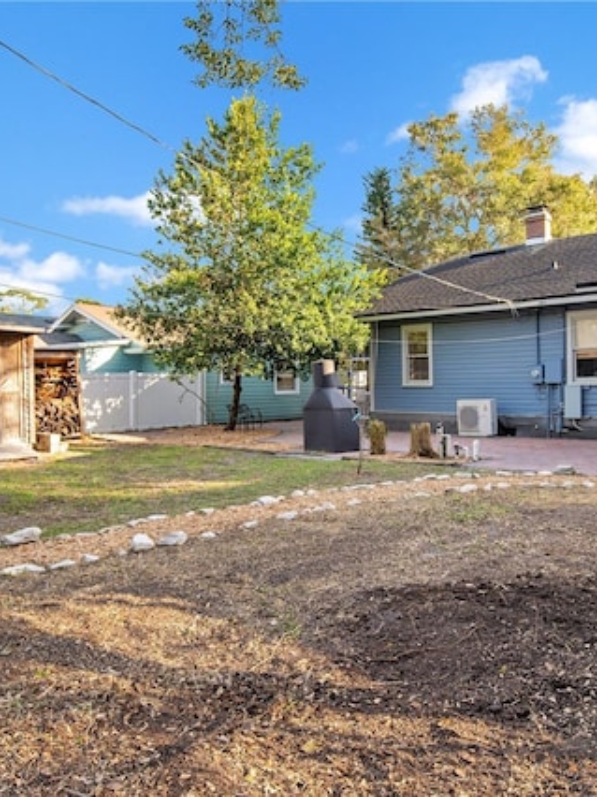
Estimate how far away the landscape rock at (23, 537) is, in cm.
594.5
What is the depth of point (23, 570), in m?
4.605
